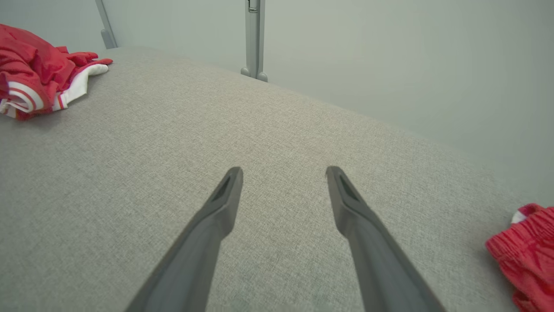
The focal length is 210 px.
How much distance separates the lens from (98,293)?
0.137m

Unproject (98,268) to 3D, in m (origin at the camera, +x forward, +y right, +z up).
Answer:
(0.147, -0.126, -0.081)

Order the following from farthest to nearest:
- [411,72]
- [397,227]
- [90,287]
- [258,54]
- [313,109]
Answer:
[258,54] > [411,72] > [313,109] > [397,227] > [90,287]

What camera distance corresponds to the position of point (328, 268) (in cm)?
15.1

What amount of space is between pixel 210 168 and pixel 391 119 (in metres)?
0.547

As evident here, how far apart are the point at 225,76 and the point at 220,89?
0.066m

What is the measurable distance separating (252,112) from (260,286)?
21.6 centimetres

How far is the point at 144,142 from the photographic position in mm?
235

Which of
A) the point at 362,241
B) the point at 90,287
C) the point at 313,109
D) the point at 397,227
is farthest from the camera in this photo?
the point at 313,109

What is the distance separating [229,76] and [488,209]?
41.5cm

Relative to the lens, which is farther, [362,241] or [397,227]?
[397,227]

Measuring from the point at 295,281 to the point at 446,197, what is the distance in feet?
0.586

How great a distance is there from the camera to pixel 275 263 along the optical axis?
0.152m

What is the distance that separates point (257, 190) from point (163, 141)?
4.97 inches

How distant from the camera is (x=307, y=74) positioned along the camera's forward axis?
0.667 metres

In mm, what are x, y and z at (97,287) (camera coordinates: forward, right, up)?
(140, -120, -90)

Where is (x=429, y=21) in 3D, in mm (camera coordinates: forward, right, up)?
(444, 330, 282)

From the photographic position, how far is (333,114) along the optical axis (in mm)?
329

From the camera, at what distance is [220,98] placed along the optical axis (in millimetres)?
323

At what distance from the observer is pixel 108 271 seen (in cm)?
14.6

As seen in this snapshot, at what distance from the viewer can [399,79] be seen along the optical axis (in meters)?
0.529

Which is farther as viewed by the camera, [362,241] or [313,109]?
[313,109]

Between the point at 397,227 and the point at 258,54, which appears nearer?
the point at 397,227
